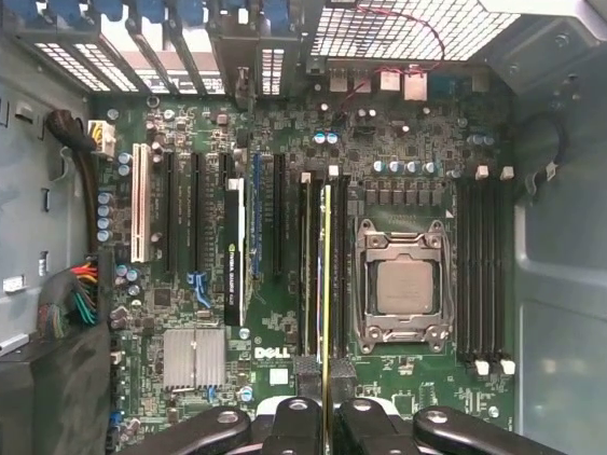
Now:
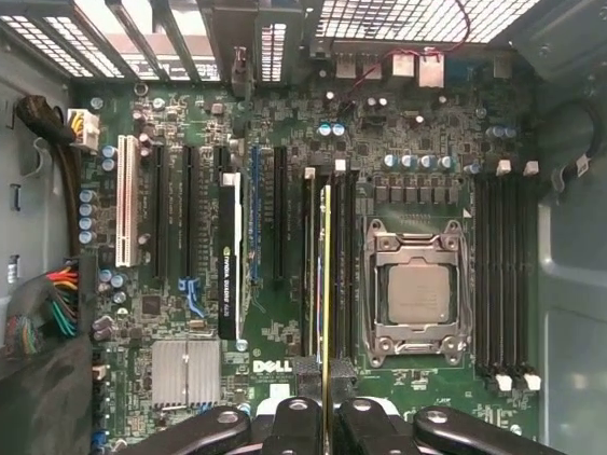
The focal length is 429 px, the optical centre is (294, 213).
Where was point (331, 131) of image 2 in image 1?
[325, 139]
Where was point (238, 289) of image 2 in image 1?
[242, 281]
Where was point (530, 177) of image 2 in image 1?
[506, 181]
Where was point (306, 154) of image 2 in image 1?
[303, 160]
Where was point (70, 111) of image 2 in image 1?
[90, 122]
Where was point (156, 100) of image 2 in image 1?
[167, 112]
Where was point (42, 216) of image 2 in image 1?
[66, 216]
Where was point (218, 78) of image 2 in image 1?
[222, 91]
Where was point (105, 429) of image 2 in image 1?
[120, 409]
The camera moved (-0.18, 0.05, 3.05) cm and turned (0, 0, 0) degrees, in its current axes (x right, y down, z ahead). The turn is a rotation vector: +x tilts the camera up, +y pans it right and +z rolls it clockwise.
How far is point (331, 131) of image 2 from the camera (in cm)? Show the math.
In image 1: (325, 139)
Lens distortion: small
Without the rotation = (325, 139) rotated by (0, 0, 0) degrees = (325, 139)
Shift in y = 139 − 131 = 8 px, too small to triangulate
Depth ≈ 30.1 cm
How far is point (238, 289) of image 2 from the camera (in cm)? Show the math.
In image 1: (242, 281)
Lens distortion: small
Without the rotation = (242, 281) rotated by (0, 0, 0) degrees = (242, 281)
Shift in y = 281 − 289 = -8 px, too small to triangulate
Depth ≈ 22.5 cm
